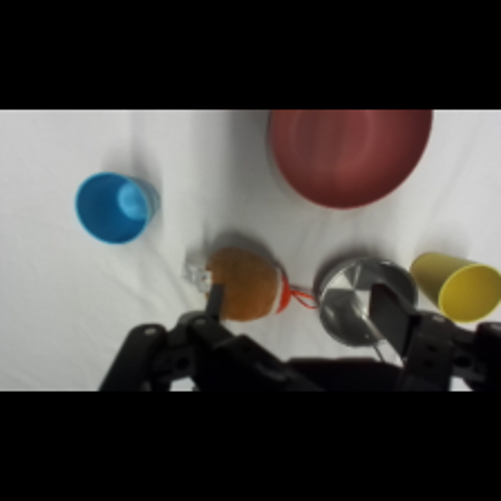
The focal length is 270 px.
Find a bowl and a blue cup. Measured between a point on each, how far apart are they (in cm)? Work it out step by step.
Bowl: at (350, 155), depth: about 35.8 cm
Blue cup: at (115, 206), depth: about 36.4 cm
Offset across the image: about 32.1 cm
Depth offset = 36.4 - 35.8 = 0.6 cm
Straight-line distance = sqrt(offset across the image^2 + depth offset^2) = sqrt(32.1^2 + 0.6^2) = 32.1 cm
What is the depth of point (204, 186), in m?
0.370
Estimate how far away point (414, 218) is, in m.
0.388
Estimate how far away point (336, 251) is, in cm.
40.2
